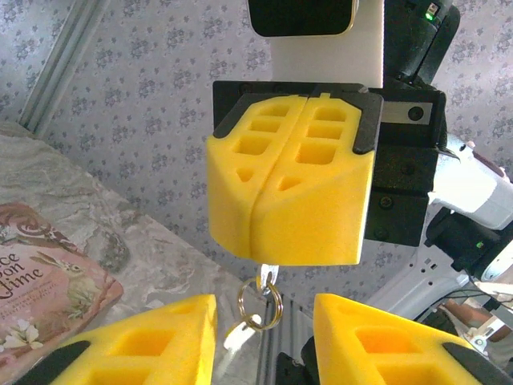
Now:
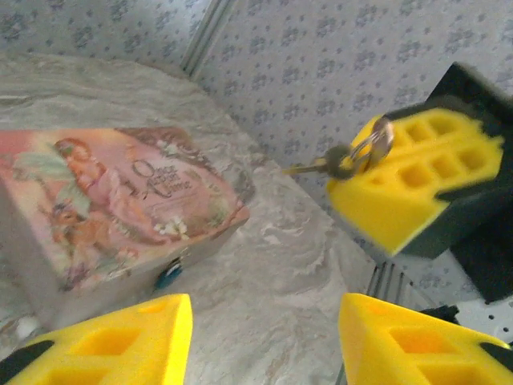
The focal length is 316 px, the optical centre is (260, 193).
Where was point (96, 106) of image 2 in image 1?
out of view
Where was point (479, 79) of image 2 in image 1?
moved
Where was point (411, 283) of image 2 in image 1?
[301, 308]
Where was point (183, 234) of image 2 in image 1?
[33, 342]
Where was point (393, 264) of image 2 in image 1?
[282, 294]
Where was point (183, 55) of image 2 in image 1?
[21, 110]
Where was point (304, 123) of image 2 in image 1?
[175, 172]
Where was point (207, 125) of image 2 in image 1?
[62, 188]
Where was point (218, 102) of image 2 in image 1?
[74, 158]
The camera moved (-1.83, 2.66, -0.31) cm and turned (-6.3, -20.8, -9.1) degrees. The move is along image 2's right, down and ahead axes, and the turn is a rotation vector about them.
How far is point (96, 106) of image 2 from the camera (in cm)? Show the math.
Match in image 1: out of view, so can't triangulate
Estimated depth ≈ 52.7 cm
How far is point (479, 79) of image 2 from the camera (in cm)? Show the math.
Match in image 1: it moved, so can't triangulate
Estimated depth ≈ 14.9 cm
